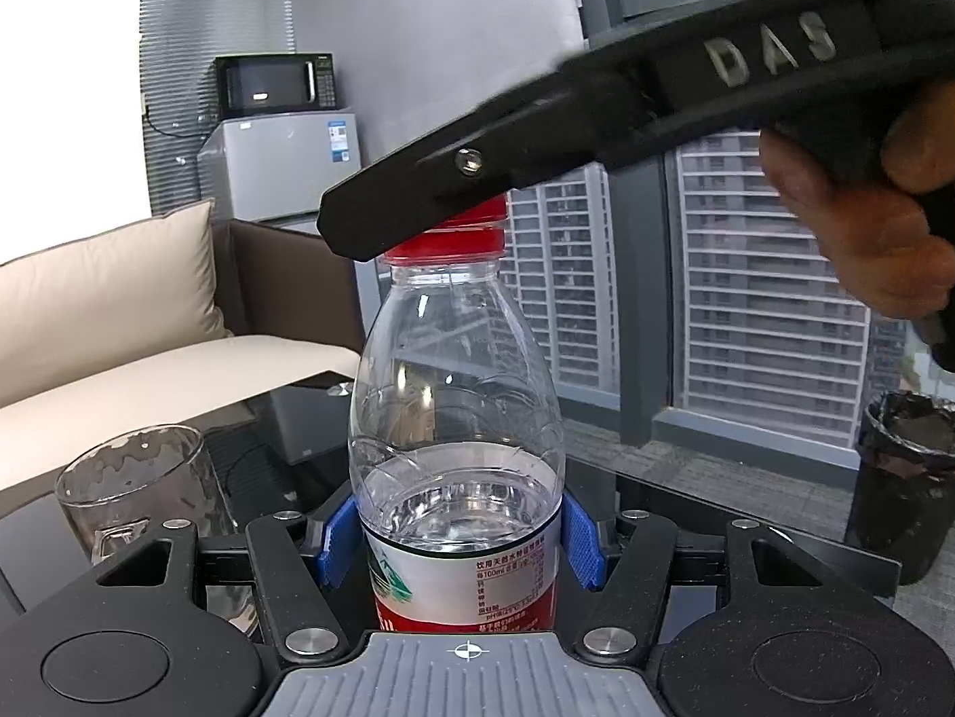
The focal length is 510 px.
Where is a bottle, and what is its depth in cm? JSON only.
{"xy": [454, 432], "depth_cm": 11.3}
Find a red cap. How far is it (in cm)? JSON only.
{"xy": [470, 235], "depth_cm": 11.0}
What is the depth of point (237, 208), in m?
1.414
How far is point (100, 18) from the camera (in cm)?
100.4
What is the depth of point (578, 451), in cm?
131.3
